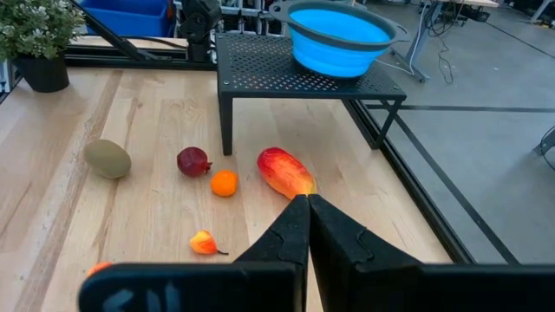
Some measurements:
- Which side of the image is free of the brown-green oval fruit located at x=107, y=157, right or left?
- right
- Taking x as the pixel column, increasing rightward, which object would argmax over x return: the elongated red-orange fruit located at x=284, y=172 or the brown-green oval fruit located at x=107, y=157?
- the elongated red-orange fruit
